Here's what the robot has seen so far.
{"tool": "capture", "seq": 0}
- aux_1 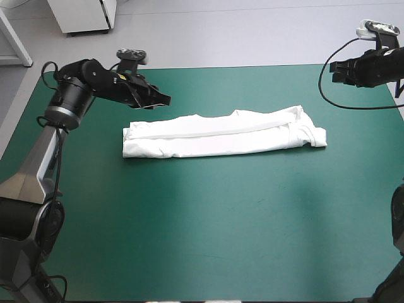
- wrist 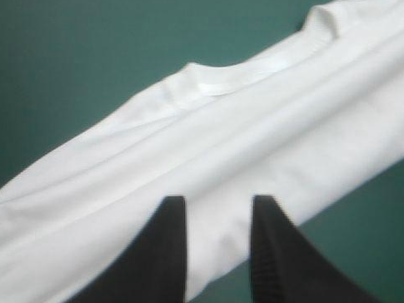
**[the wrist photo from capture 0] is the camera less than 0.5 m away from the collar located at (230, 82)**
yep

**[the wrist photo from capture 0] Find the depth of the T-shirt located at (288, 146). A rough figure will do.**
Approximately 0.33 m.

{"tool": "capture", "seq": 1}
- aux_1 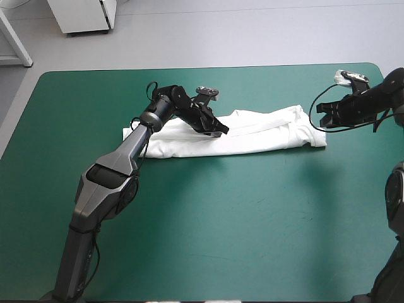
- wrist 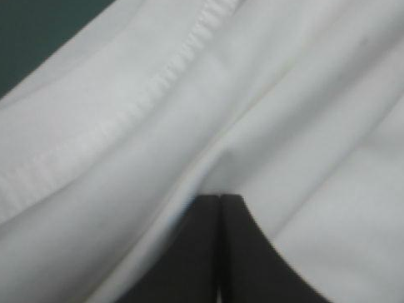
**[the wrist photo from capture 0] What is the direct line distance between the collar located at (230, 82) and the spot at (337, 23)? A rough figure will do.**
Estimated: 0.12 m.

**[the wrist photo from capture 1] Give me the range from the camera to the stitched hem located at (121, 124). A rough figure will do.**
0.12 m from the camera.

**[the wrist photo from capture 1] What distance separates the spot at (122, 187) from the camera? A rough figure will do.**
It's about 0.11 m away.

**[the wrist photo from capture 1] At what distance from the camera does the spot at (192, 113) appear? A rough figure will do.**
0.12 m.

